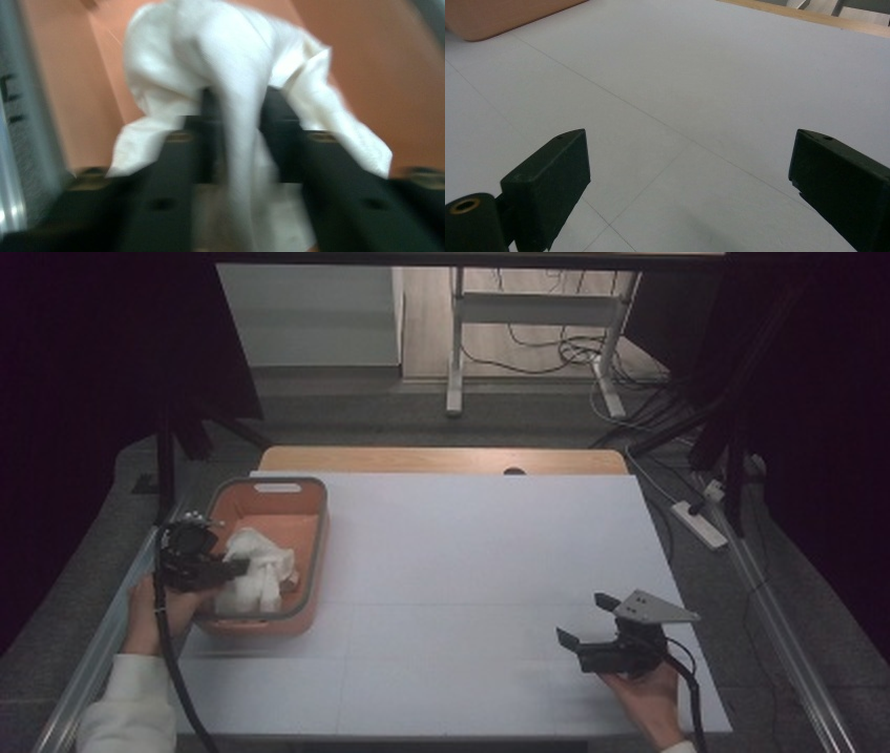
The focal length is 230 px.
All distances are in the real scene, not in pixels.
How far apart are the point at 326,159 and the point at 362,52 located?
125 millimetres

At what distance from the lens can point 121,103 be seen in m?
0.176

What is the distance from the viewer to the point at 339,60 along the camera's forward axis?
0.177 metres

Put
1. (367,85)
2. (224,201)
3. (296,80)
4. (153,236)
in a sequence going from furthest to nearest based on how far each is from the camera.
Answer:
1. (367,85)
2. (296,80)
3. (224,201)
4. (153,236)

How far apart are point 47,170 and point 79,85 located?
0.216 feet

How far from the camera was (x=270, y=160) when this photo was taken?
88 millimetres

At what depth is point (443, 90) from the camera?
118 millimetres

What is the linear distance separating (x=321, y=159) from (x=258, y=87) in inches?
1.43

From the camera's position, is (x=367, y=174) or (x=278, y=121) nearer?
(x=367, y=174)

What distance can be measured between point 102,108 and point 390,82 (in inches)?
7.39

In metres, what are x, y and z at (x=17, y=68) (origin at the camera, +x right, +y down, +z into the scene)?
(-0.088, -0.025, 0.098)

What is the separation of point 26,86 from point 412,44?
193 mm

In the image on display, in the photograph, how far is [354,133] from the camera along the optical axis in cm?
9.8

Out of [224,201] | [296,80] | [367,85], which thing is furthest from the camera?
[367,85]

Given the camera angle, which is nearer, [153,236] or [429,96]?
[153,236]

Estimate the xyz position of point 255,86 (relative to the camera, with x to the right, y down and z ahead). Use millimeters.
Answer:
(13, -15, 89)

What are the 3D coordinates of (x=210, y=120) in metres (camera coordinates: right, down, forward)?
(-0.004, -0.002, 0.085)

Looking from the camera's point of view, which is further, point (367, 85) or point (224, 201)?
point (367, 85)

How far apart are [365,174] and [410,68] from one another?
10.6cm

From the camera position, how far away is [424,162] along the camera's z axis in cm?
14.0

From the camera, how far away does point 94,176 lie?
64 mm

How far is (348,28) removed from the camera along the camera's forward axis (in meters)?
0.159

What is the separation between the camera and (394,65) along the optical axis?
0.450 feet
